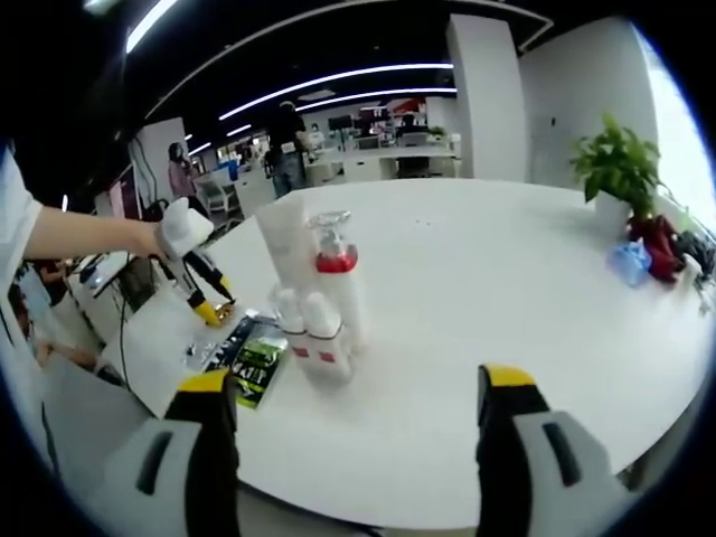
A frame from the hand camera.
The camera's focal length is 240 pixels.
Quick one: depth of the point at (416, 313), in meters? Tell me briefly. Along the camera's viewing axis, the point at (416, 313) is 0.316 meters out.
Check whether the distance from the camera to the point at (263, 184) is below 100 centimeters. No.
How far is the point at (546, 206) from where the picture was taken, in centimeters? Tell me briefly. The camera is separated from the point at (546, 206) by 60.3 centimeters.
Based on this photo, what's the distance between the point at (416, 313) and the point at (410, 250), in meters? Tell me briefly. The distance of the point at (416, 313) from the point at (410, 250) is about 0.186 meters.
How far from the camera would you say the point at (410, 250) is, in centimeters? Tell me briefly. From the lens, the point at (410, 250) is about 47.0 centimeters away.
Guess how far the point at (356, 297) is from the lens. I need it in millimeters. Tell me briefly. The z-distance from the camera to the point at (356, 297) is 237 millimeters.
